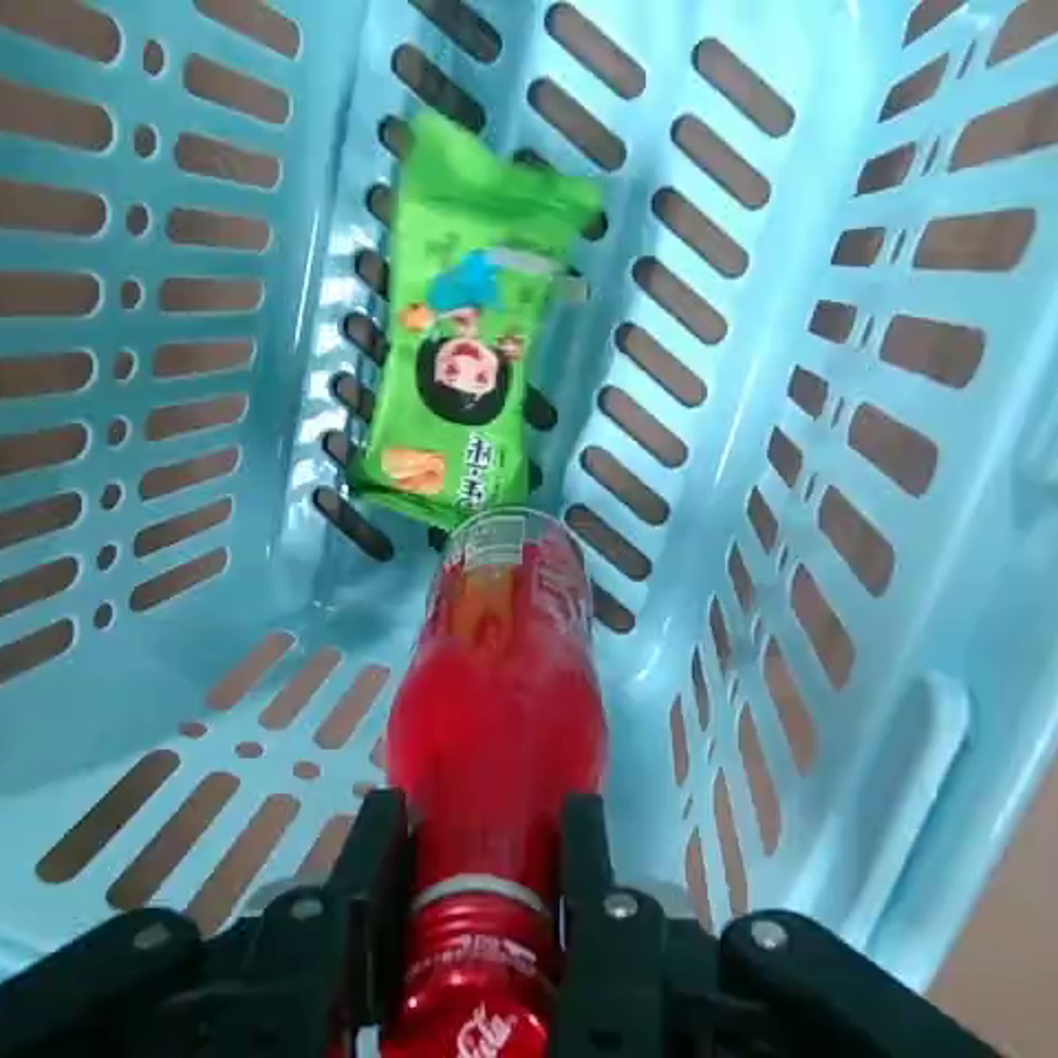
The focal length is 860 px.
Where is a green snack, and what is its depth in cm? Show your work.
Location: (490, 225)
Edges: (418, 516), (506, 161)
Size in pixels = √((506 - 418)² + (516 - 161)²) = 366 px
Physical size ≈ 11.4 cm
Distance = focal length × physical size / size in pixels = 860 × 11.4 / 366 = 26.8 cm
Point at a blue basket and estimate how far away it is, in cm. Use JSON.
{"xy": [880, 413], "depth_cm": 17.2}
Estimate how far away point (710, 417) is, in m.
0.289
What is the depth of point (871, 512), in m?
0.163
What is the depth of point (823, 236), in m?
0.259
